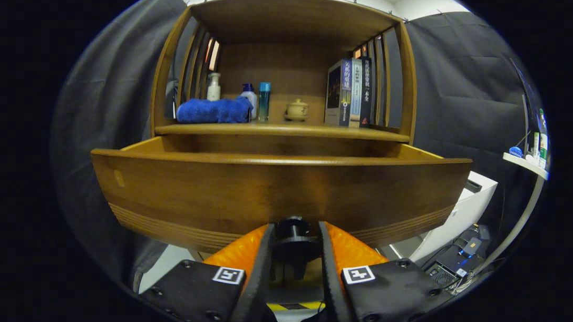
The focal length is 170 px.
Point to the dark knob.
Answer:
[294, 231]

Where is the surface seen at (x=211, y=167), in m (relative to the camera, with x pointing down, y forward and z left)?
(0.007, 0.130, 0.061)

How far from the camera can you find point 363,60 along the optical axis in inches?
15.57

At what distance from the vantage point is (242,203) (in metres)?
0.140

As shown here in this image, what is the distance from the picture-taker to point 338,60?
1.797 ft

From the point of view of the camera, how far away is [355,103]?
1.455ft

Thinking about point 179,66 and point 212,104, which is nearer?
point 212,104

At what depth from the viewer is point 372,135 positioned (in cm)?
30.0

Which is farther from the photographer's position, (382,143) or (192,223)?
(382,143)

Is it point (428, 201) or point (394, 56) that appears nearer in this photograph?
point (428, 201)

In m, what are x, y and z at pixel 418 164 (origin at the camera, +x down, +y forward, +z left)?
(0.007, 0.135, -0.133)

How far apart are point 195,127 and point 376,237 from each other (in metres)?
0.354

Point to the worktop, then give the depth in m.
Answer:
[283, 129], 0.292 m

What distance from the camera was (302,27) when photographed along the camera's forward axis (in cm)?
37.1

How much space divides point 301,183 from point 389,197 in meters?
0.093

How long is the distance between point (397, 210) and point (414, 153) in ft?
0.545

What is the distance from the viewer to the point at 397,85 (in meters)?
0.752

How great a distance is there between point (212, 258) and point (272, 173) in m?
0.088

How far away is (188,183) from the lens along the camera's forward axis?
0.133 metres
